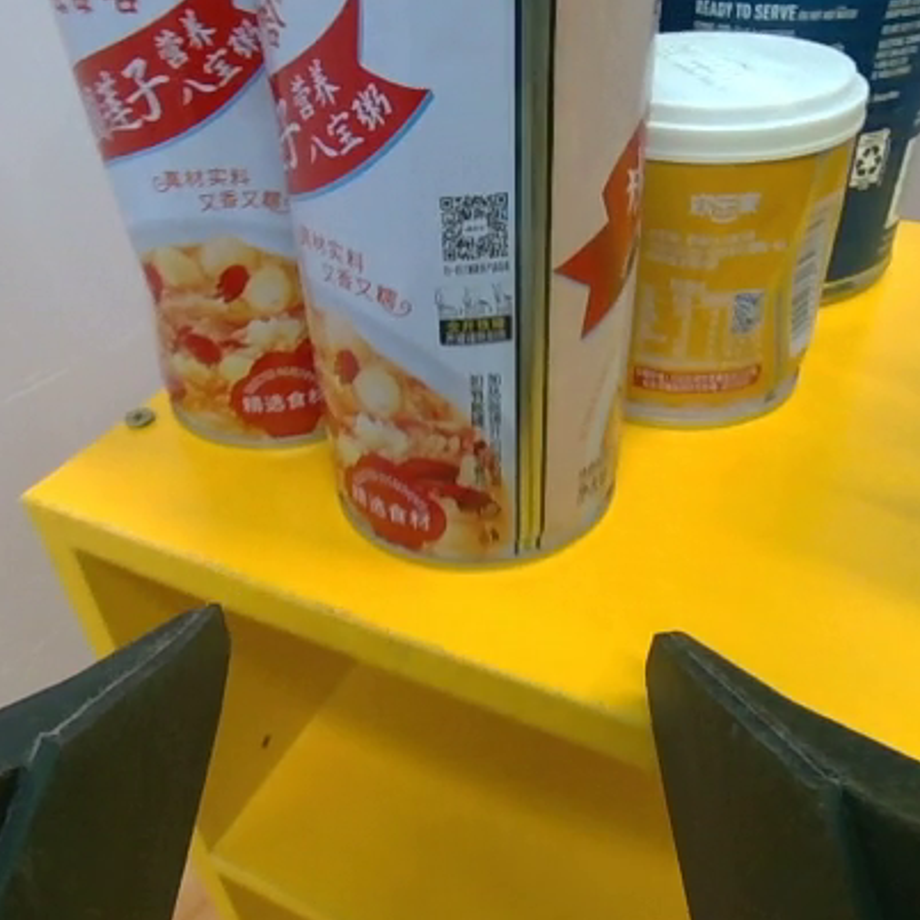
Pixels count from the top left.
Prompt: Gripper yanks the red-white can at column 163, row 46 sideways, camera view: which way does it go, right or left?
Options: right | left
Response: right

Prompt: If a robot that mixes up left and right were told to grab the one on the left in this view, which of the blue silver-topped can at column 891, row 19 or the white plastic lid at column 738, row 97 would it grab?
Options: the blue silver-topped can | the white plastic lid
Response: the blue silver-topped can

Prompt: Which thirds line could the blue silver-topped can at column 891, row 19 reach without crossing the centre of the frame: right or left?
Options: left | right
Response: right

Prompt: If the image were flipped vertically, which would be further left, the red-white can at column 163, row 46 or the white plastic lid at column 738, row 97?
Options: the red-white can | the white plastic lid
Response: the red-white can

